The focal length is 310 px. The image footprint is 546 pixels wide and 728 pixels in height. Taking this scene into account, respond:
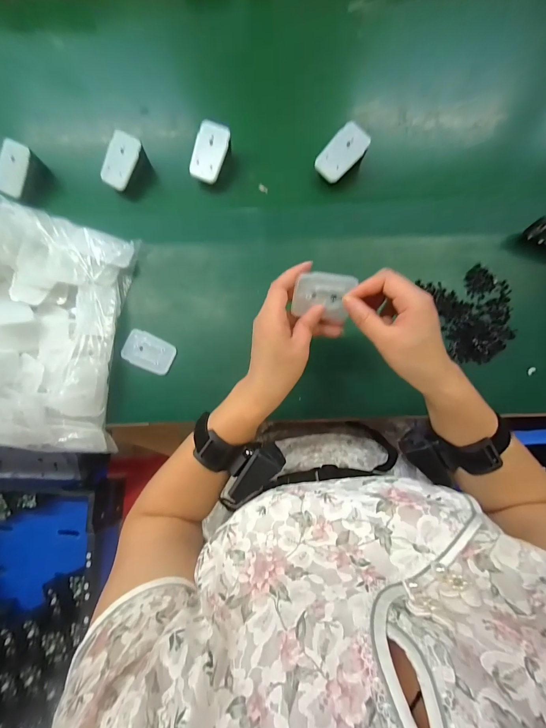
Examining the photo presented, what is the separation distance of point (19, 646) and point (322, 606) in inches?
24.89

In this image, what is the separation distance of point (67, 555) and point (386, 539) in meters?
0.593

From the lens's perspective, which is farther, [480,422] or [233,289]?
[233,289]

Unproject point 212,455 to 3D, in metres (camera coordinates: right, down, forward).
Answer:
(-0.060, 0.091, 0.307)

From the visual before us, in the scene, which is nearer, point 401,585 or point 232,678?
point 232,678

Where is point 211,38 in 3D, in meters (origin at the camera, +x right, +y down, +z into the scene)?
(-0.114, -0.601, 0.566)

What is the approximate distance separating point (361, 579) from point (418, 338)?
0.190 metres

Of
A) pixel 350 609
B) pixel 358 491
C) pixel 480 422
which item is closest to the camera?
pixel 350 609

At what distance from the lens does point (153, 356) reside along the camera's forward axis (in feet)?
1.350

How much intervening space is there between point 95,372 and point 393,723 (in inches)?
15.53

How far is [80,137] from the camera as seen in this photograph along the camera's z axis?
0.455 meters

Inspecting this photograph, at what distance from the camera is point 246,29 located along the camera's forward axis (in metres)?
0.563

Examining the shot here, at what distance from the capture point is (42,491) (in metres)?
0.507

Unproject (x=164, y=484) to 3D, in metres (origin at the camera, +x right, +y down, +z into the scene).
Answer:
(-0.112, 0.124, 0.318)

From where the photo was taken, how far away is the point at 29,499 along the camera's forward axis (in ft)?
1.726

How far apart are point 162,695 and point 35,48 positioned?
2.814ft

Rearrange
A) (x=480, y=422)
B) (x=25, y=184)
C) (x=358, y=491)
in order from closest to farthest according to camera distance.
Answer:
(x=358, y=491), (x=480, y=422), (x=25, y=184)

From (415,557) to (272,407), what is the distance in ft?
0.520

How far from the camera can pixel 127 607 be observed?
216 mm

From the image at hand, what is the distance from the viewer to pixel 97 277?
390mm

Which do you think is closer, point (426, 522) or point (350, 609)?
point (350, 609)

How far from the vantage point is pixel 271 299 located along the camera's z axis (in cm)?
29.1

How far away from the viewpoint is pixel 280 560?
210 millimetres
